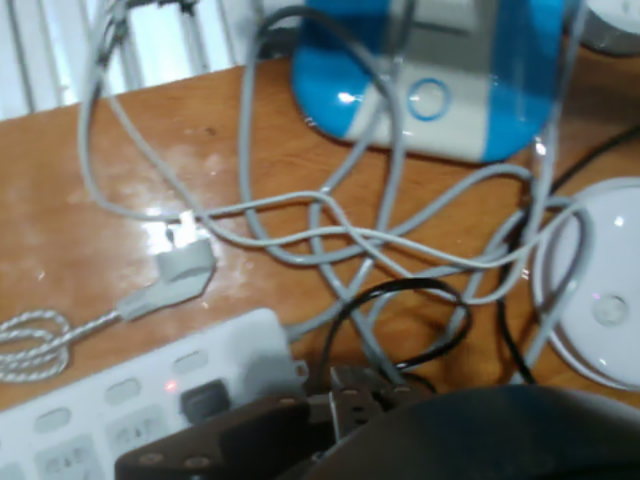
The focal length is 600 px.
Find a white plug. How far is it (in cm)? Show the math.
Location: (187, 262)
Opposite edges: (157, 266), (197, 295)
Apparent size = sqrt((197 - 157)**2 + (295 - 266)**2) = 49 px
Real size ~ 3.0 cm
Depth = focal length * real size / apparent size = 600 * 3.0 / 49 = 36.7 cm
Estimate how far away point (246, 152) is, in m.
0.392
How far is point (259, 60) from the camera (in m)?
0.409
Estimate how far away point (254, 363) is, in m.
0.360
